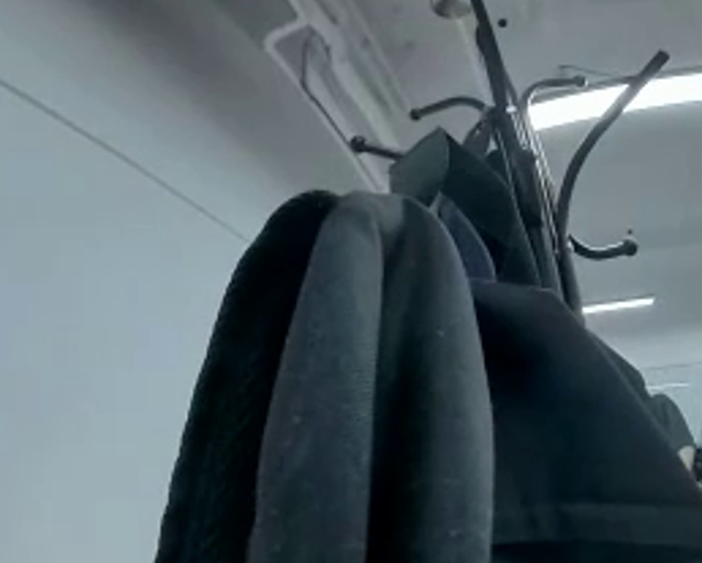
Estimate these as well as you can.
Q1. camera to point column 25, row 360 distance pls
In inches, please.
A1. 33.4

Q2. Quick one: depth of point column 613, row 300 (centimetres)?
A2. 460.2

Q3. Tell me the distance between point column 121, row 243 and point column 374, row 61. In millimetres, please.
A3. 1682

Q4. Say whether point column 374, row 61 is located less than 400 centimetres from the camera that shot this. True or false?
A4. True

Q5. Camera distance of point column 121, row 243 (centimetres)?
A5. 122.4

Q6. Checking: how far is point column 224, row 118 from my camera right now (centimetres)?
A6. 189.7

